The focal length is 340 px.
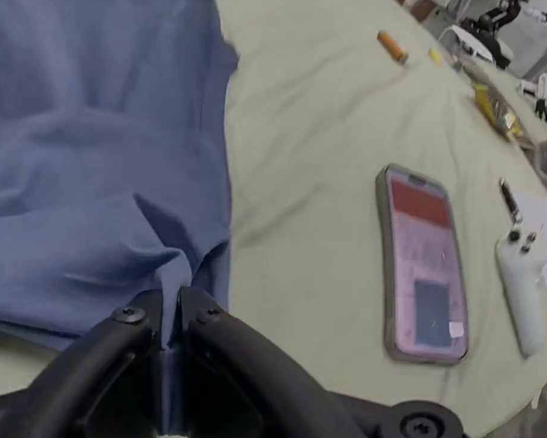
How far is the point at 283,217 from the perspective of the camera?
24.3cm

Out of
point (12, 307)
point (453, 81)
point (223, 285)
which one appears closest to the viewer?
point (12, 307)

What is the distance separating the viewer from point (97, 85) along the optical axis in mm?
227

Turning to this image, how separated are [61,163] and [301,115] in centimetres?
21.6

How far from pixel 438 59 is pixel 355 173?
0.502 metres

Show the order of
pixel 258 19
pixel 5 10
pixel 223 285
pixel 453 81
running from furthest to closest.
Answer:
pixel 453 81
pixel 258 19
pixel 5 10
pixel 223 285

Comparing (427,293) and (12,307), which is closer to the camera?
(12,307)

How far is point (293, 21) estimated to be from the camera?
0.431 m

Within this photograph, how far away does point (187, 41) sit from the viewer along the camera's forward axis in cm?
29.4

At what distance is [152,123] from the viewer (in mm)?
226

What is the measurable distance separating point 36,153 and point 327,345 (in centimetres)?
21.8

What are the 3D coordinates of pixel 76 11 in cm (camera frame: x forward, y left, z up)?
(26.9, 20.2, 21.9)

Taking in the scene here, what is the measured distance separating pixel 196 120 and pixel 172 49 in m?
0.094

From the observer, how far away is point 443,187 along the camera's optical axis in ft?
1.131

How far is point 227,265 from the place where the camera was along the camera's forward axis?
0.547ft

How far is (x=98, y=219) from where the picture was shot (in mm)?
127

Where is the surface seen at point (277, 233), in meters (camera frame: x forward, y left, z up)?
(0.234, -0.003, -0.010)

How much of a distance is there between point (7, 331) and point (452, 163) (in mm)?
437

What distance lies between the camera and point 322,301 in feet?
0.727

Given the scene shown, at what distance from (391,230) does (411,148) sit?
13.8cm

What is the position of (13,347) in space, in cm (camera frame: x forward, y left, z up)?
(11.3, 10.6, -6.4)

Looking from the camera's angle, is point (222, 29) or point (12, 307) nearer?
point (12, 307)
